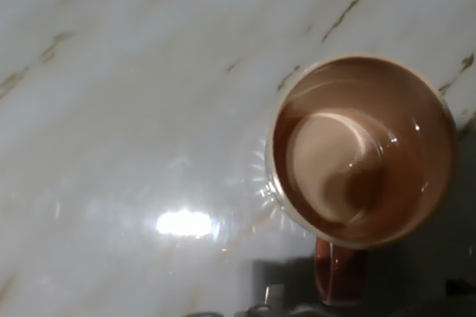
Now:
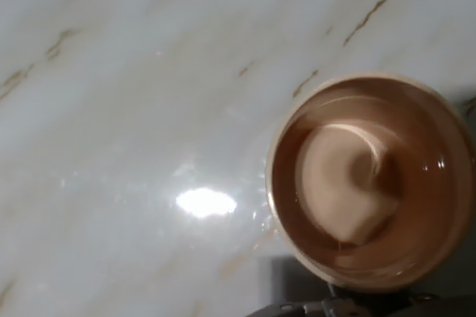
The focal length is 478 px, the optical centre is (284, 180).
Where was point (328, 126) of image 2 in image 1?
[315, 115]
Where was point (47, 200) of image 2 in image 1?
[46, 196]
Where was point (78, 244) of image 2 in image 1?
[78, 236]
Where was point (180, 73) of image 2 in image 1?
[171, 71]
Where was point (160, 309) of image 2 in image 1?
[160, 294]
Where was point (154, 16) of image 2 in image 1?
[144, 19]
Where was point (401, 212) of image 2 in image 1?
[383, 188]
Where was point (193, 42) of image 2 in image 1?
[182, 42]
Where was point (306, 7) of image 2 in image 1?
[287, 8]
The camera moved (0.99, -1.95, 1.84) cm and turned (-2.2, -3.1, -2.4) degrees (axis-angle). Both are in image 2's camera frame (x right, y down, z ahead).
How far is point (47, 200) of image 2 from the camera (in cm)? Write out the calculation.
In image 1: (46, 196)
Lens distortion: small
Without the rotation = (46, 196) rotated by (2.2, 3.1, 2.4) degrees = (77, 168)
Shift in y = 168 - 200 = -32 px
Pixels from centre = 168 - 180 = -12 px
Depth = (focal length * move down - pixels from centre * move ahead) / shift = (478 * (-1.95) - (-12) * 1.84) / (-32) = (-932.1 - (-22.08)) / (-32) = -910.02 / (-32) = 28.4 cm
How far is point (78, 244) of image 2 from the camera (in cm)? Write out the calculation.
In image 1: (78, 236)
Lens distortion: small
Without the rotation = (78, 236) rotated by (2.2, 3.1, 2.4) degrees = (107, 209)
Shift in y = 209 - 244 = -35 px
Pixels from centre = 209 - 180 = 29 px
Depth = (focal length * move down - pixels from centre * move ahead) / shift = (478 * (-1.95) - 29 * 1.84) / (-35) = (-932.1 - 53.36) / (-35) = -985.46 / (-35) = 28.2 cm
